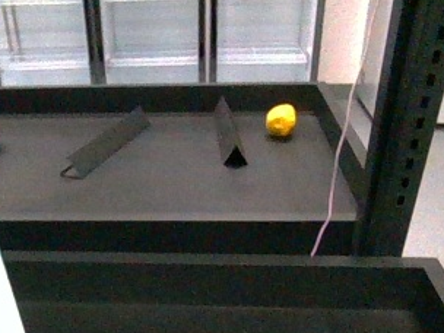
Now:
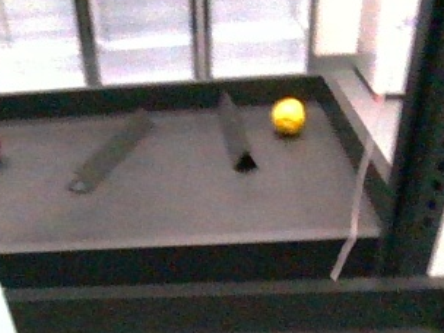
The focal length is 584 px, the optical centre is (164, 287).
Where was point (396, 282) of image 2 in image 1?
[369, 260]
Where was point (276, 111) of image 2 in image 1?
[270, 115]
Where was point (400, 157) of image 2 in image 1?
[375, 143]
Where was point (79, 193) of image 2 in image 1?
[73, 178]
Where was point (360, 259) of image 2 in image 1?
[337, 243]
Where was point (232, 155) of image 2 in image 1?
[224, 151]
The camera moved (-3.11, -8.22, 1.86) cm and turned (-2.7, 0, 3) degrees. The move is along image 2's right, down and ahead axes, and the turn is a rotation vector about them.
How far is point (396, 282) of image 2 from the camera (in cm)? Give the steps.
Same point in image 1: (369, 260)
Lens distortion: small
Corrected for the turn = (369, 260) rotated by (2.7, 0, -3) degrees = (367, 222)
Parallax in y = 222 - 282 = -60 px
Pixels from centre = 222 - 287 = -65 px
Depth = (focal length · move down - pixels from centre · move ahead) / parallax = (584 · (-8.22) - (-65) · 1.86) / (-60) = (-4800.48 - (-120.9)) / (-60) = -4679.58 / (-60) = 78.0 cm
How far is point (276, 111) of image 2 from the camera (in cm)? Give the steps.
Same point in image 1: (270, 115)
Lens distortion: small
Corrected for the turn = (270, 115) rotated by (2.7, 0, -3) degrees = (262, 79)
Parallax in y = 79 - 111 = -32 px
Pixels from centre = 79 - 287 = -208 px
Depth = (focal length · move down - pixels from centre · move ahead) / parallax = (584 · (-8.22) - (-208) · 1.86) / (-32) = (-4800.48 - (-386.88)) / (-32) = -4413.6 / (-32) = 137.9 cm
